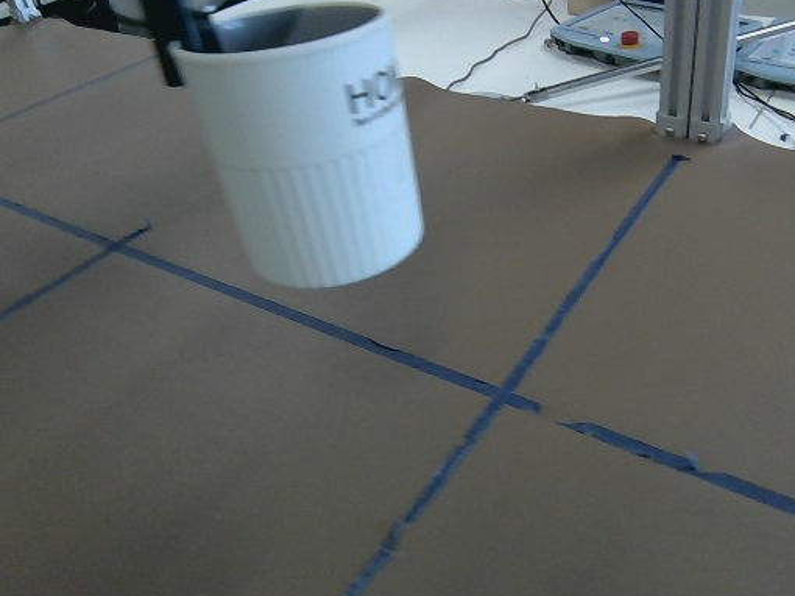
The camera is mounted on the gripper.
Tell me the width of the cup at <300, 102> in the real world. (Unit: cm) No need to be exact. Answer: 8cm
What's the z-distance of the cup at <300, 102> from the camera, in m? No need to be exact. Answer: 0.28m
